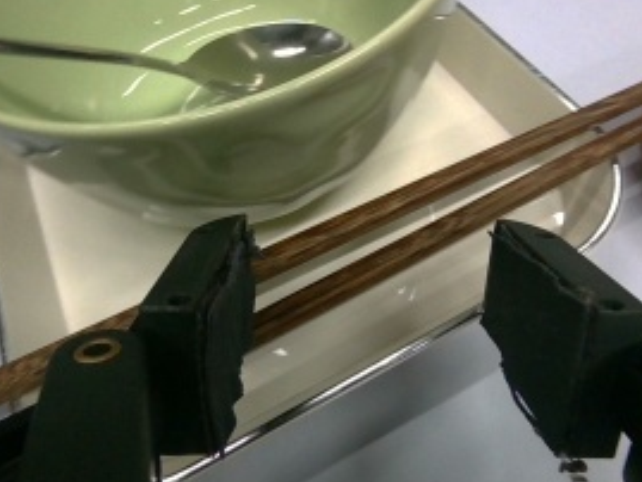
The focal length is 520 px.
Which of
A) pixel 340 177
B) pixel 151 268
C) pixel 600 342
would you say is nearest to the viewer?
pixel 600 342

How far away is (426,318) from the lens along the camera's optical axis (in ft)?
0.414

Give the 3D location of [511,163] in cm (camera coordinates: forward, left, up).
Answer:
(12.1, -4.5, 1.8)

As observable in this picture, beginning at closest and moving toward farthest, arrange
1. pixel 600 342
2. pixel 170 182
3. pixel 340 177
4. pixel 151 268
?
pixel 600 342 < pixel 170 182 < pixel 340 177 < pixel 151 268

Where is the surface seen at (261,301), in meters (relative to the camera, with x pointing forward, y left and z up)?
(0.133, 0.015, -0.016)

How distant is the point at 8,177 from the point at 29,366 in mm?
77

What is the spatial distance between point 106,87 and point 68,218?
1.61 inches

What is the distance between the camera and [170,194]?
0.100 m

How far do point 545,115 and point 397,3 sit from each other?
50 millimetres

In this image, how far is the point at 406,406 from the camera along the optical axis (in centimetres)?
11.7

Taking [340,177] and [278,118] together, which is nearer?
[278,118]

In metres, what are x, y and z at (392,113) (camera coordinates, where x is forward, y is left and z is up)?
(0.110, -0.015, 0.027)

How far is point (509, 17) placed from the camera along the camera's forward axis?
0.177 meters

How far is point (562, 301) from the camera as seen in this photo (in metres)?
0.072

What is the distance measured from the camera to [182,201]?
0.339 ft

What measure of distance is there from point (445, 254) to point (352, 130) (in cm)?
5.0

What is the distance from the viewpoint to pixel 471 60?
0.510 ft

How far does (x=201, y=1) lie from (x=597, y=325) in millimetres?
151

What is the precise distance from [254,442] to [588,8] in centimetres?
17.4

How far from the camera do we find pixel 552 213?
13.5cm

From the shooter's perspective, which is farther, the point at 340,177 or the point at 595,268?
the point at 340,177

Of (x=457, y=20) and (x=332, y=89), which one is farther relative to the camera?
(x=457, y=20)

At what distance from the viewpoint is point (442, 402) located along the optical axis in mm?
117
